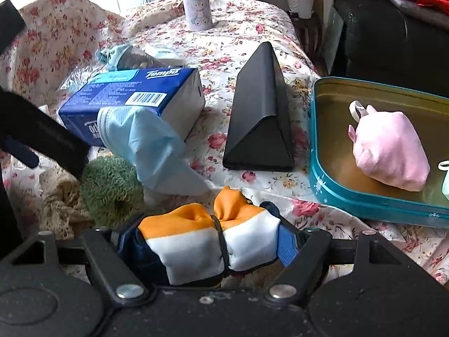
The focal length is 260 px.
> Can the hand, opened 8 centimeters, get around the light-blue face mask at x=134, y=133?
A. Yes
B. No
A. Yes
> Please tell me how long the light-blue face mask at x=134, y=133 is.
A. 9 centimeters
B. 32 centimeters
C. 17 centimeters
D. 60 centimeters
A. 9 centimeters
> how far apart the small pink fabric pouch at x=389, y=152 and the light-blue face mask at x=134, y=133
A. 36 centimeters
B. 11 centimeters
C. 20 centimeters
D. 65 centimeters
C. 20 centimeters
